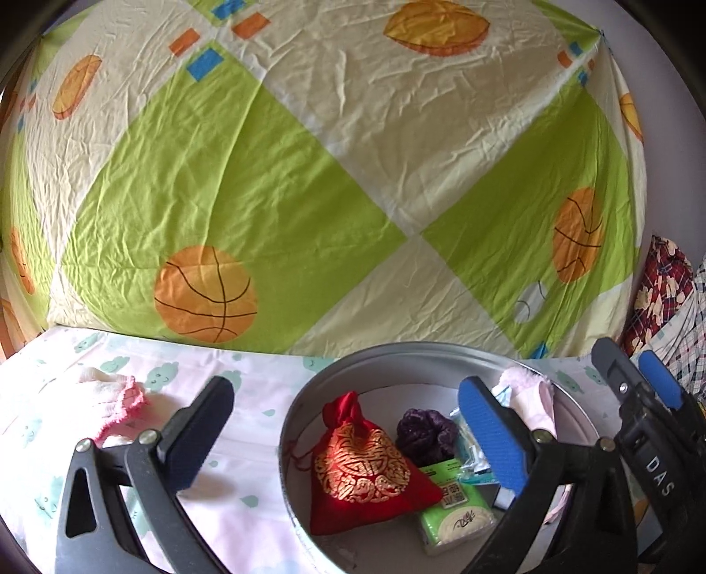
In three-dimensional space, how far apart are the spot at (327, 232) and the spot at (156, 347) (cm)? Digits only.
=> 30.6
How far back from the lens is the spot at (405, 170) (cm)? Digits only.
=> 25.9
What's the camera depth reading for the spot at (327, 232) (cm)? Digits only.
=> 28.2
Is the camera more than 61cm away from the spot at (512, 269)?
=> no
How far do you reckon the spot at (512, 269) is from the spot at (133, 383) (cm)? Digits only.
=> 49.8
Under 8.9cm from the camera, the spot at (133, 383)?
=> no
